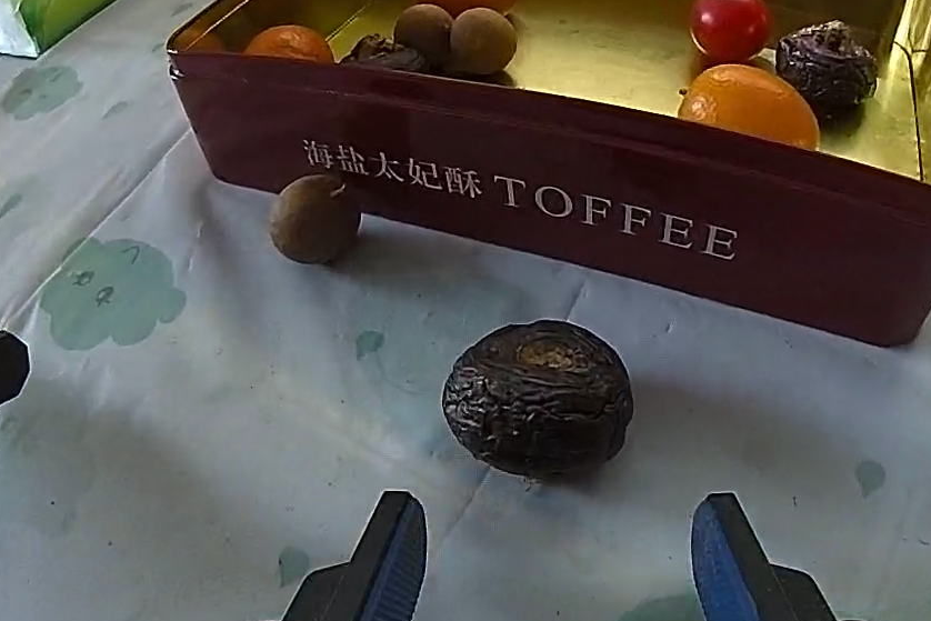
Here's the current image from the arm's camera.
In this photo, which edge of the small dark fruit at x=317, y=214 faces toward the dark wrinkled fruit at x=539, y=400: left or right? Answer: right
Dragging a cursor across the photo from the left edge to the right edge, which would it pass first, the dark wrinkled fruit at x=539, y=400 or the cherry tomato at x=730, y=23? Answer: the dark wrinkled fruit
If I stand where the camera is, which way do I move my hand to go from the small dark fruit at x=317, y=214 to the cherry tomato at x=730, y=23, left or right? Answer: right
